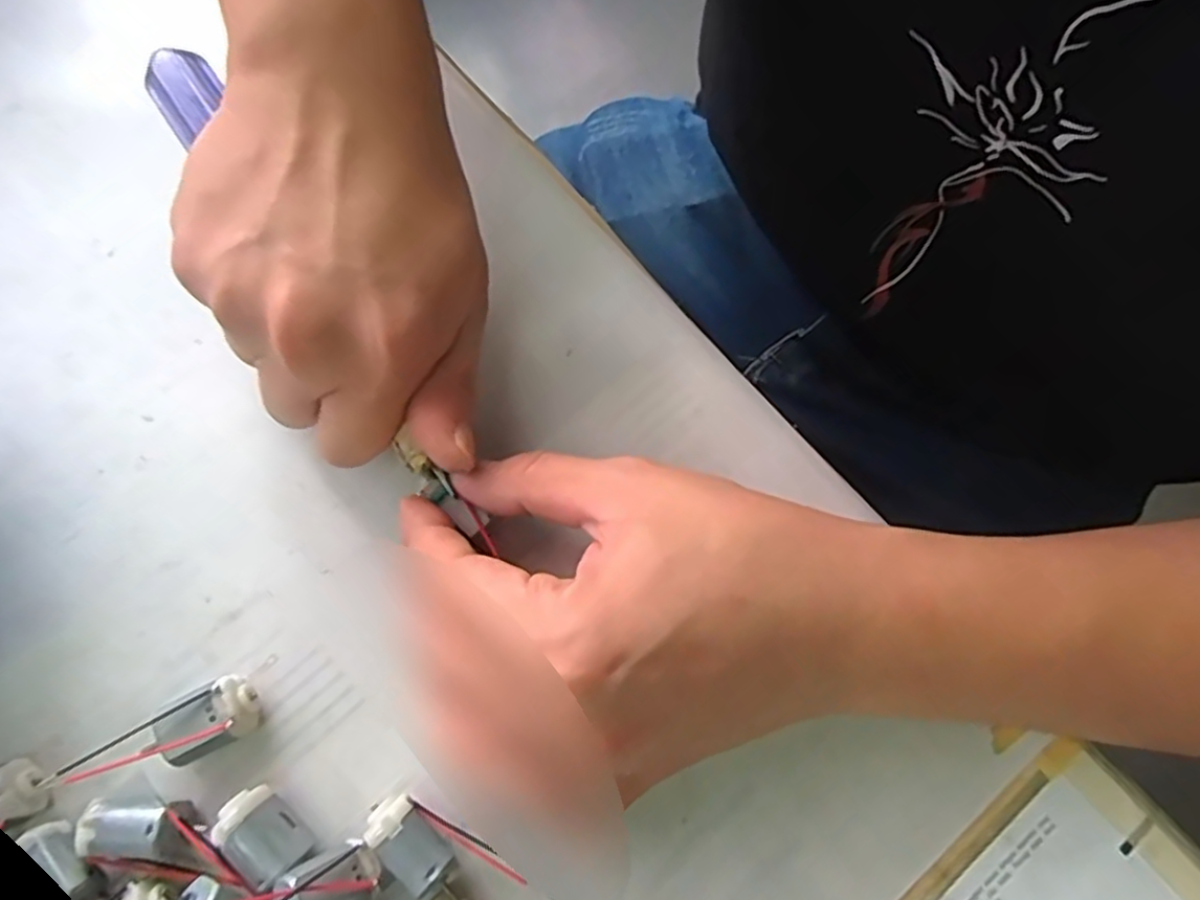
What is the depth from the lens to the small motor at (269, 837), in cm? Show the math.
Opposite edges: (230, 799), (290, 869)
Actual size across the view ≈ 2.7 cm
Size in the image = √((290 − 230)² + (869 − 799)²) = 92 px
Focal length ≈ 710 px
Distance from the camera = focal length × actual size / size in the image = 710 × 2.7 / 92 = 20.8 cm
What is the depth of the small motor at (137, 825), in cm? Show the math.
Opposite edges: (79, 816), (199, 821)
Actual size across the view ≈ 3.6 cm
Size in the image = √((199 − 79)² + (821 − 816)²) = 120 px
Distance from the camera = focal length × actual size / size in the image = 710 × 3.6 / 120 = 21.3 cm
